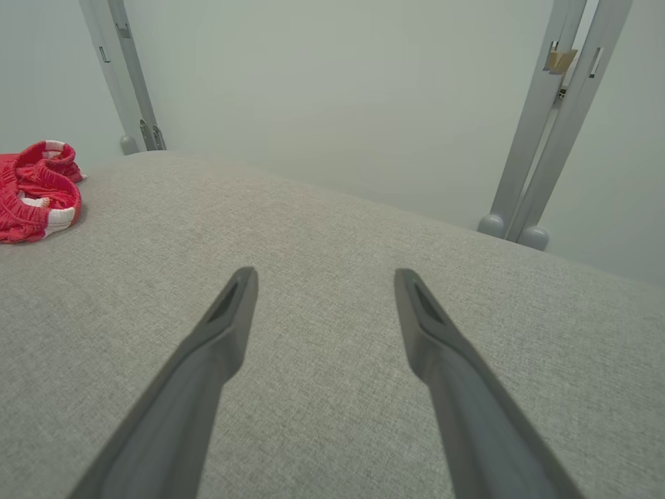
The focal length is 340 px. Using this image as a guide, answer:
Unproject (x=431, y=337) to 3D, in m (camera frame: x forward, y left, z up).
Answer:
(0.085, -0.024, -0.021)

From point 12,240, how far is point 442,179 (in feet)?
1.997

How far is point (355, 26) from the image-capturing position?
0.566 metres

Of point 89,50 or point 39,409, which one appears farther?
point 89,50

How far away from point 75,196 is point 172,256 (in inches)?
6.13

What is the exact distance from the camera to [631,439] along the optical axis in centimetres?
17.5

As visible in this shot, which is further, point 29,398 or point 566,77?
point 566,77

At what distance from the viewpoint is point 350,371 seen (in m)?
0.201

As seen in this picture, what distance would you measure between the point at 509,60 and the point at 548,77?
56 millimetres

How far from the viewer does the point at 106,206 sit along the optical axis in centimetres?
36.1

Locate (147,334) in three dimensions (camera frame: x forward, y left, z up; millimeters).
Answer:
(221, 124, -57)

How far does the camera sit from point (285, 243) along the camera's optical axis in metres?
0.302

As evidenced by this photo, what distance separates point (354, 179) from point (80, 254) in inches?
21.09

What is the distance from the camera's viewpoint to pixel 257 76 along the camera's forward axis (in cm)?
72.3

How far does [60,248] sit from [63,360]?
0.143m

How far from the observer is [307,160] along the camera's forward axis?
0.771m

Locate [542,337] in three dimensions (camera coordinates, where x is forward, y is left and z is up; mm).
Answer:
(227, -135, -57)

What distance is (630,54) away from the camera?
16.34 inches

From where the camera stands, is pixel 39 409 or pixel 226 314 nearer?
pixel 226 314

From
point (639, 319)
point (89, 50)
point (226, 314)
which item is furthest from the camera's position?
point (89, 50)

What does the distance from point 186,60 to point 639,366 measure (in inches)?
38.34

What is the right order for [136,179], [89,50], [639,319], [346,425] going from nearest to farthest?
[346,425], [639,319], [136,179], [89,50]

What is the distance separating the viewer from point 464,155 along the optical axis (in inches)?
22.89
